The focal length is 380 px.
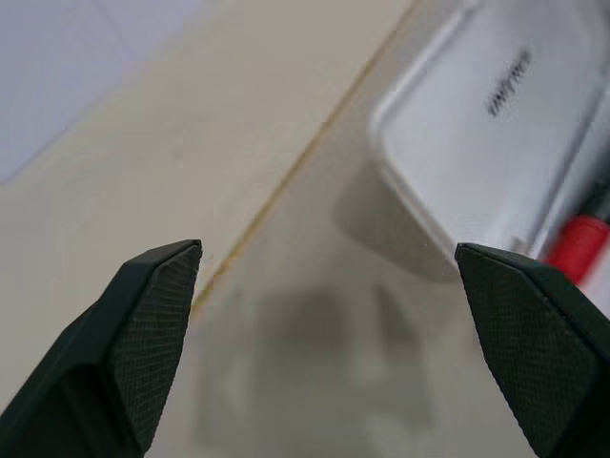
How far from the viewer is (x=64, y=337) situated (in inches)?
2.42

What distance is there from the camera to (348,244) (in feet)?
0.667

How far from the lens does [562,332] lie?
0.205ft

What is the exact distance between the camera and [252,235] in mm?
232

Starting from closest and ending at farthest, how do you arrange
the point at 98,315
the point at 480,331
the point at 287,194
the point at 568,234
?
1. the point at 98,315
2. the point at 480,331
3. the point at 568,234
4. the point at 287,194

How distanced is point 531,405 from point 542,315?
0.74 inches

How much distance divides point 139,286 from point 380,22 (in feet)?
1.026

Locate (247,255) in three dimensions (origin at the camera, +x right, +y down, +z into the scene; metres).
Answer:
(-0.035, 0.016, 0.228)

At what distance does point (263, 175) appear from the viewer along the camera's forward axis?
0.240m

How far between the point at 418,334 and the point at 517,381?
0.294 feet

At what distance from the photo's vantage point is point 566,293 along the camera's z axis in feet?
0.223

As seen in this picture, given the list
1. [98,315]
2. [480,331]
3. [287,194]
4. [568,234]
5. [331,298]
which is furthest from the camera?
[287,194]

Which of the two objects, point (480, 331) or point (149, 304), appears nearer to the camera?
point (149, 304)

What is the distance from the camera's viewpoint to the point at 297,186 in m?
0.251

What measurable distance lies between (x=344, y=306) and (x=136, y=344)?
13.0 centimetres

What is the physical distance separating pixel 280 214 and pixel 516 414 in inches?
7.11

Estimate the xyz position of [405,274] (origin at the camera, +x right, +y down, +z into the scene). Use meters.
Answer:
(0.048, 0.022, 0.180)

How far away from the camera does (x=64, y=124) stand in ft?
1.463

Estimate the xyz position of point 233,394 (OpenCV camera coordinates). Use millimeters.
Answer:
(-33, 77, 173)

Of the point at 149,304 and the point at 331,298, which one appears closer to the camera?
the point at 149,304

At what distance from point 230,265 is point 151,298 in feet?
0.529

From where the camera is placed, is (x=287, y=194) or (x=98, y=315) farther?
(x=287, y=194)

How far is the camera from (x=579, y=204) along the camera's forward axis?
16.0cm
